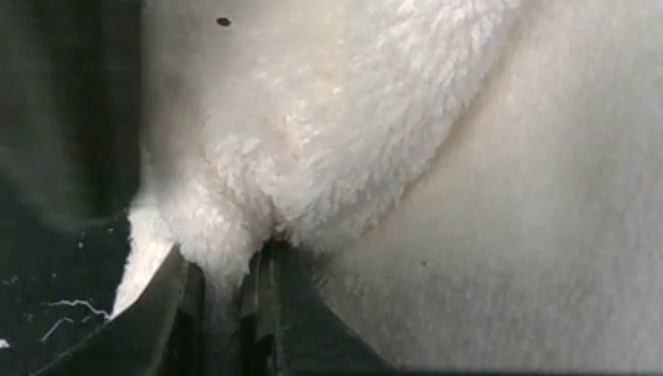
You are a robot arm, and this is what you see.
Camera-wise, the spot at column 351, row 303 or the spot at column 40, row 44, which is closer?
Pretty sure it's the spot at column 40, row 44.
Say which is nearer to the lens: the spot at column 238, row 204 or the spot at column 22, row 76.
The spot at column 22, row 76 is nearer.
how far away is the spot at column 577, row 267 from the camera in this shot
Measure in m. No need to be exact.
Depth: 0.12 m.
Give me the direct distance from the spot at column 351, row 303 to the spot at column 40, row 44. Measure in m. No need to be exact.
Looks like 0.07 m.
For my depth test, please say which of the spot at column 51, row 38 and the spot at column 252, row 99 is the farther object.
That would be the spot at column 252, row 99.
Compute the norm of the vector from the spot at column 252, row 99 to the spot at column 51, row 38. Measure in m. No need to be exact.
They're about 0.04 m apart.
